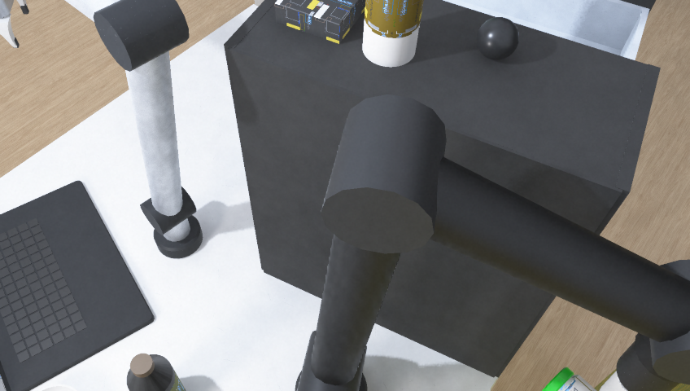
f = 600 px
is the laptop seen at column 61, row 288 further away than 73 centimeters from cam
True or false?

True.

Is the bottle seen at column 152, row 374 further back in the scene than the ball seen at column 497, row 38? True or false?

True.

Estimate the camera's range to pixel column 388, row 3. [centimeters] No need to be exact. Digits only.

59

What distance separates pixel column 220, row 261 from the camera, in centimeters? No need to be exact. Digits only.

110

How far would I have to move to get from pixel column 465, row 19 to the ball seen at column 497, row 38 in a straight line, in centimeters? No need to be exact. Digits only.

9

